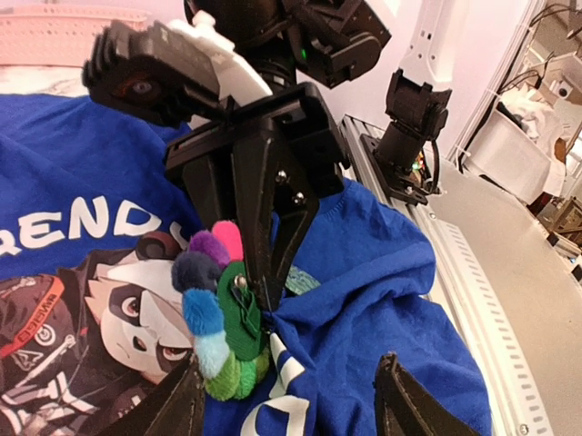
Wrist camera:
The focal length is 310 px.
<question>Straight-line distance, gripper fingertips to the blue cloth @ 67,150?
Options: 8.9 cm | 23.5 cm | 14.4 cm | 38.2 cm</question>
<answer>23.5 cm</answer>
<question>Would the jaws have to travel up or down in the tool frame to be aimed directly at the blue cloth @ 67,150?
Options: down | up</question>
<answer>up</answer>
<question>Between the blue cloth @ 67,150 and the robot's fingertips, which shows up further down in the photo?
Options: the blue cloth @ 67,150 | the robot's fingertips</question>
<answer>the robot's fingertips</answer>
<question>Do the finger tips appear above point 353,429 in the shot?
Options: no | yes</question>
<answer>yes</answer>
